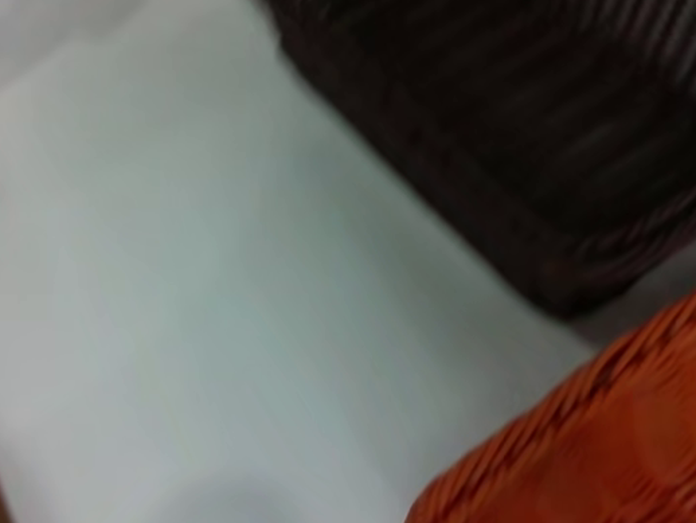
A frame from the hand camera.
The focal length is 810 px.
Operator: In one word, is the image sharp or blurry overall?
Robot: Blurry
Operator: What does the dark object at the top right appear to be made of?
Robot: It appears to be made of a woven material, such as wicker or plastic imitating wicker.
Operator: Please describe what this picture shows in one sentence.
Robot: The picture shows a blurry close-up of a pale, whitish surface with a dark woven basket at the top right and part of an orange woven basket-like object at the bottom right.
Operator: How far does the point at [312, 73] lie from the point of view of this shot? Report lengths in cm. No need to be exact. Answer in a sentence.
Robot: Measured from the camera, the point at [312, 73] is 45 cm away.
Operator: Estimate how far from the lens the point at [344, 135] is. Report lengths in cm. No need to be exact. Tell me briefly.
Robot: The point at [344, 135] is at a depth of 45 cm.
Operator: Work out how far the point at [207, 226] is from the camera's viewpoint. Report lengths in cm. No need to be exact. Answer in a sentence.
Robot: Measured from the camera, the point at [207, 226] is 43 cm away.
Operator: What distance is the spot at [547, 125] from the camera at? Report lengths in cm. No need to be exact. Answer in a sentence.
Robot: Looking through the camera, the spot at [547, 125] is about 44 cm away.
